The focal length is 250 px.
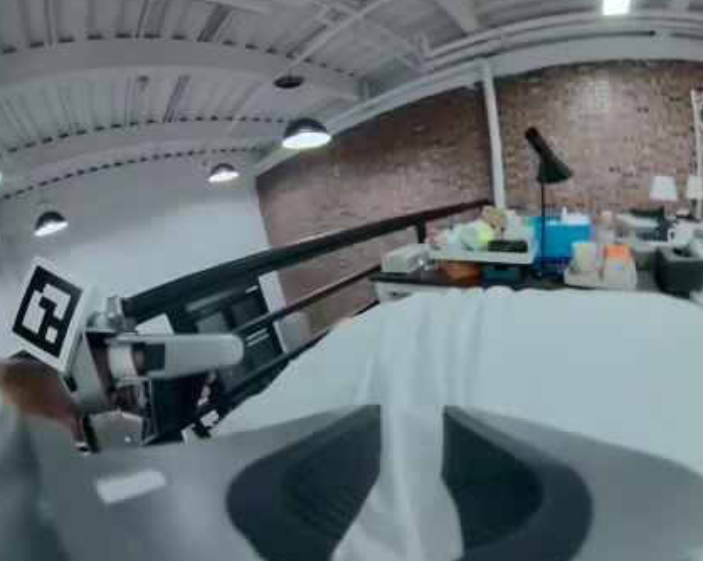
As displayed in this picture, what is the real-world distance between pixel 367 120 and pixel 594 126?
2979 mm

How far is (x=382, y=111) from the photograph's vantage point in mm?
3206

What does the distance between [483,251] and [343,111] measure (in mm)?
3978

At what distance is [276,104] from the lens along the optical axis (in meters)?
3.691

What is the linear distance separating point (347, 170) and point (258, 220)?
329.4 cm

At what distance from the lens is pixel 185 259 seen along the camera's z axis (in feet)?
16.953

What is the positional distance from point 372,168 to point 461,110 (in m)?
1.554

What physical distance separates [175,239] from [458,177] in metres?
5.440

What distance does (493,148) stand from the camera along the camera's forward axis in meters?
2.241

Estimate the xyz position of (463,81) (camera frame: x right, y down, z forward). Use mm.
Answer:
(1171, -2344, 2300)

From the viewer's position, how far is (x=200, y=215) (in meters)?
5.332

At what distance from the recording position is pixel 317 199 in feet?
15.672

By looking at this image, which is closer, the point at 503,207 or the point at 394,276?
the point at 394,276

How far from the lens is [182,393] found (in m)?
0.197

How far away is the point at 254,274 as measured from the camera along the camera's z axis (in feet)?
2.904

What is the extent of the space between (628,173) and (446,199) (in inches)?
82.15

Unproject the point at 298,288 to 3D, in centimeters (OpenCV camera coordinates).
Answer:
(-129.0, 17.9, 625.1)

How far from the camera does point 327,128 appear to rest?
4.008 meters

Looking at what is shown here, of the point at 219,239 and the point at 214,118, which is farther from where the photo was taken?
the point at 219,239

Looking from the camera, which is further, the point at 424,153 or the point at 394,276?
the point at 424,153

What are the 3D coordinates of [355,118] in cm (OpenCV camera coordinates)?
(-2.3, -247.5, 354.7)

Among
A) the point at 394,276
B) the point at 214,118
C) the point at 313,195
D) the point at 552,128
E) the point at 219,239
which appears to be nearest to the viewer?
the point at 394,276

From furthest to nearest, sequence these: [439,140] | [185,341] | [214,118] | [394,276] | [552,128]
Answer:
[214,118] > [439,140] > [552,128] > [394,276] > [185,341]
